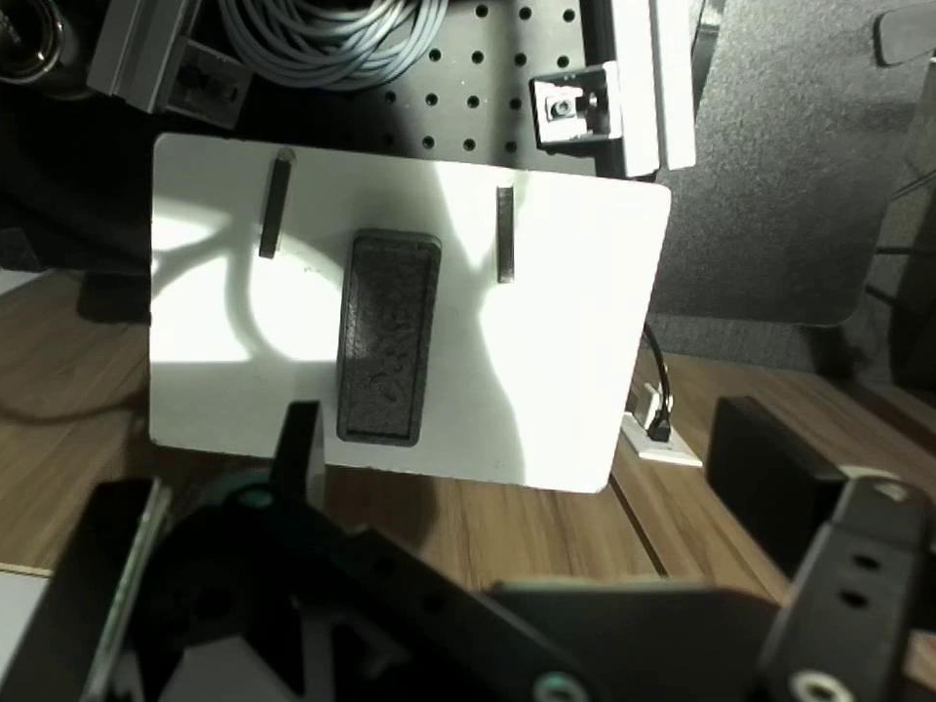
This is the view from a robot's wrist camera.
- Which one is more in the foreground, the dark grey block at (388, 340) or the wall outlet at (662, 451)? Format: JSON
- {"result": "dark grey block"}
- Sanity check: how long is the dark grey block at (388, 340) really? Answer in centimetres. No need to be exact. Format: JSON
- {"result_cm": 13}
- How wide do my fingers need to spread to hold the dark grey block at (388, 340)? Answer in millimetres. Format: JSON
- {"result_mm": 55}
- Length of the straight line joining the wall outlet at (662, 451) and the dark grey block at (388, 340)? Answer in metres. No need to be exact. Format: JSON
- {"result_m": 0.66}
